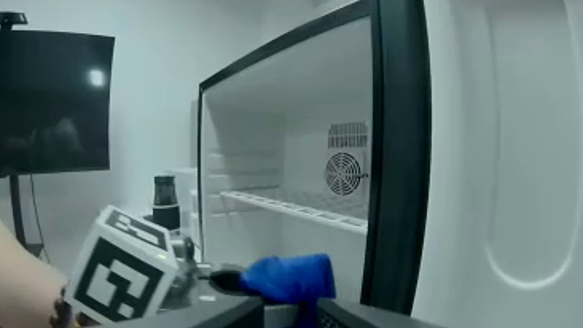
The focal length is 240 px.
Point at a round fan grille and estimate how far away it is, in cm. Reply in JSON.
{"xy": [341, 167], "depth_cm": 45.6}
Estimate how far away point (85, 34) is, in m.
0.916
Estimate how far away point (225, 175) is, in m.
0.484
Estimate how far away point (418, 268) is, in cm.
11.7
